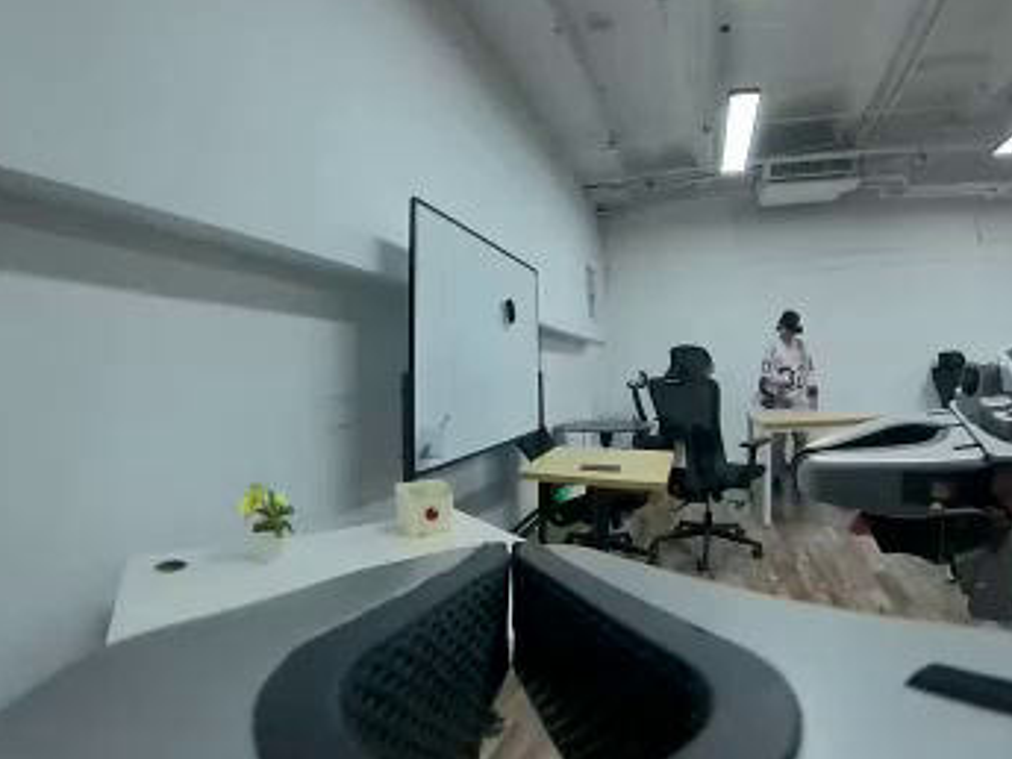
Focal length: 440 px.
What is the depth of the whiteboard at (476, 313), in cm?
180.7
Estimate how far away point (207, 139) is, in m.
0.882
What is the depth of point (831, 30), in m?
2.467
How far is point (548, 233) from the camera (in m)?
3.410
